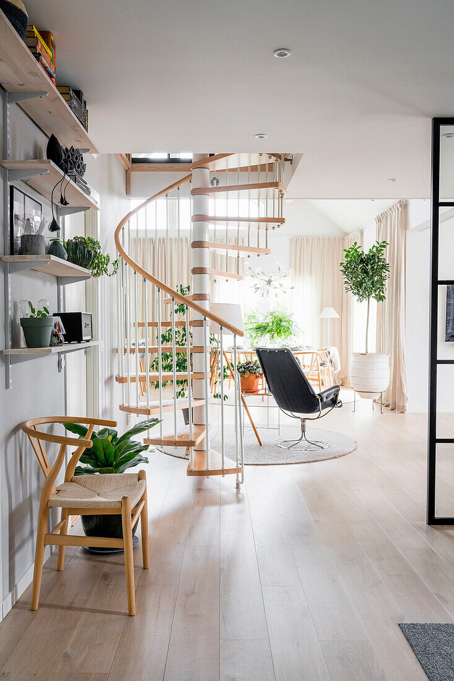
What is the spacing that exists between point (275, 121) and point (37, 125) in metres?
1.38

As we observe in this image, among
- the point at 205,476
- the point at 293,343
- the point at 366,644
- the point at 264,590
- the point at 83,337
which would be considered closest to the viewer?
the point at 366,644

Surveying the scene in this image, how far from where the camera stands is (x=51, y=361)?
2871 mm

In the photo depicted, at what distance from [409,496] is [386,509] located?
0.35 m

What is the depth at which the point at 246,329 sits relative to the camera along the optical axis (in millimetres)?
10211

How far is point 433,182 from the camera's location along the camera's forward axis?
3184mm

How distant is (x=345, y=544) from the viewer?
288 cm

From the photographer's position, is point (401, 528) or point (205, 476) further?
point (205, 476)

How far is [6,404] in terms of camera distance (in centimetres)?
225

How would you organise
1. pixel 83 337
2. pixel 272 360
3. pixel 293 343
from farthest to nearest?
pixel 293 343
pixel 272 360
pixel 83 337

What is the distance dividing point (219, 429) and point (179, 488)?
5.59ft

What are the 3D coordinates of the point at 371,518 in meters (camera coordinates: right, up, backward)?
(0.89, -1.10, -3.26)

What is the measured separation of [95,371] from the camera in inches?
164

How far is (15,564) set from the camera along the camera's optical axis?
233 centimetres

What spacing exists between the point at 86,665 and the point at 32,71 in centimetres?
220

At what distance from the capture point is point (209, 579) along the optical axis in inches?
98.8

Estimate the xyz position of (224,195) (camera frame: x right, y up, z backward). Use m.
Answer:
(-0.02, 1.28, -4.63)

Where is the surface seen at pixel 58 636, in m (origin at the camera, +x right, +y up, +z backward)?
(-0.65, -1.15, -2.04)

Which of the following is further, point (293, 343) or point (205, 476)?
point (293, 343)

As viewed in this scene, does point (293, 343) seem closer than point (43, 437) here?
No

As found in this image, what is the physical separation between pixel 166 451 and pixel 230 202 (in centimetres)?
505

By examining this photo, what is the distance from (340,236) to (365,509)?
25.8 ft

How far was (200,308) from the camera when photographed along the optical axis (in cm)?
364
